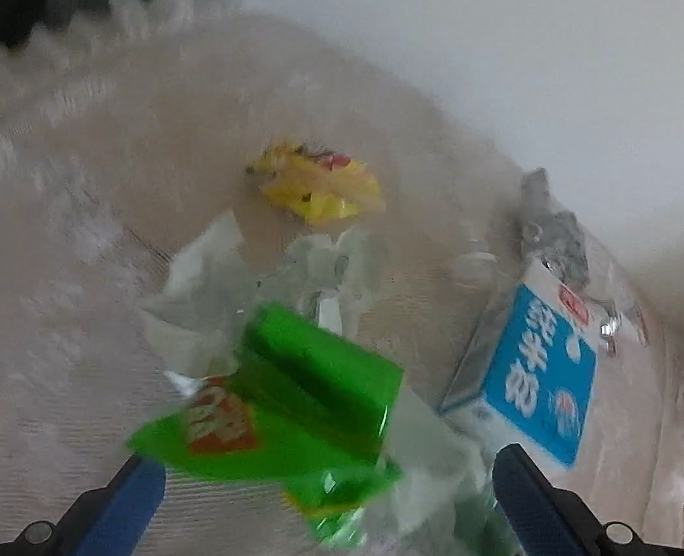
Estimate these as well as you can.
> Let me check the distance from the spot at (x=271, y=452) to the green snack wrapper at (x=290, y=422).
0.010 metres
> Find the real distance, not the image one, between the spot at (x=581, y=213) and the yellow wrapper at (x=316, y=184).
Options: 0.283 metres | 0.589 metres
0.283 metres
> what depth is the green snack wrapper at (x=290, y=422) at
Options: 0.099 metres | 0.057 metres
0.099 metres
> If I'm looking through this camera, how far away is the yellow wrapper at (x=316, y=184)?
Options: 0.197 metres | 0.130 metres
0.197 metres
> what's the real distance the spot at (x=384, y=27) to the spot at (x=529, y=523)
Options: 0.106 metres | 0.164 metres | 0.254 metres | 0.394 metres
0.394 metres
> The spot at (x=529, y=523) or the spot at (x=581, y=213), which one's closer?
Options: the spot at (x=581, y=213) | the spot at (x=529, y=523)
the spot at (x=529, y=523)
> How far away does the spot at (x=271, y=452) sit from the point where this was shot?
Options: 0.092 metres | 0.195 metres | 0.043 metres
0.092 metres
